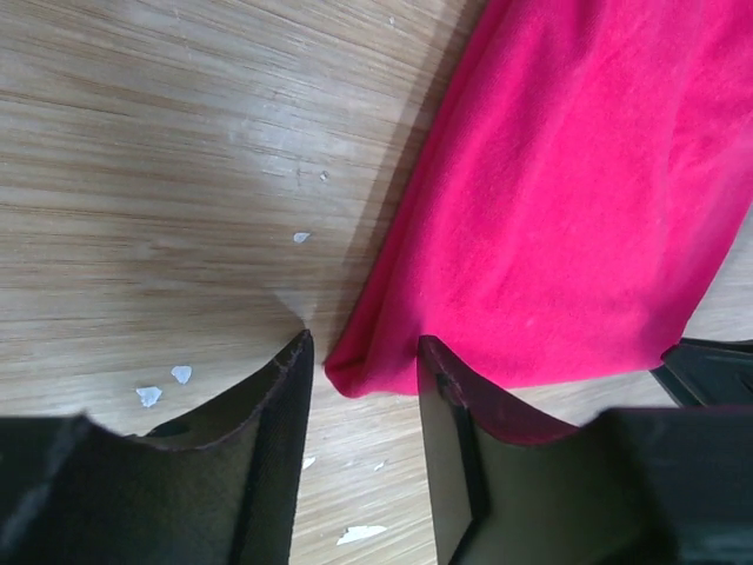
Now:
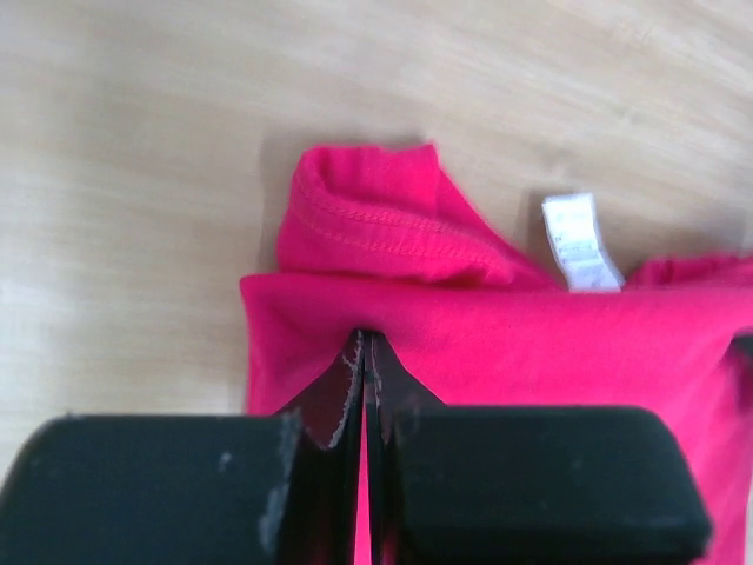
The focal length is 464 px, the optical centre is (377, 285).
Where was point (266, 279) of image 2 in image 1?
moved
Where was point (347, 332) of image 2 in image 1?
moved
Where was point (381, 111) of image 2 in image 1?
out of view
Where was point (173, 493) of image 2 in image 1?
on the gripper
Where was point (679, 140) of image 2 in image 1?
out of view
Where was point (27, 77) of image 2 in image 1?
out of view
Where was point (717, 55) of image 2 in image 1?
out of view
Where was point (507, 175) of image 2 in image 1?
out of view
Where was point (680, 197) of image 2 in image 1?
out of view
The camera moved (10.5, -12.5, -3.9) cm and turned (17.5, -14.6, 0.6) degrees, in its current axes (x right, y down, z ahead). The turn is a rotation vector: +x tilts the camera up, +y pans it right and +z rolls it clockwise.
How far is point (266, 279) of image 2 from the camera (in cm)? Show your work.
Same point in image 1: it moved, so can't triangulate
Depth by eye ≈ 13.9 cm
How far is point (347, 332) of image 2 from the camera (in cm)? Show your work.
Same point in image 1: it moved, so can't triangulate
Depth by eye ≈ 14.4 cm
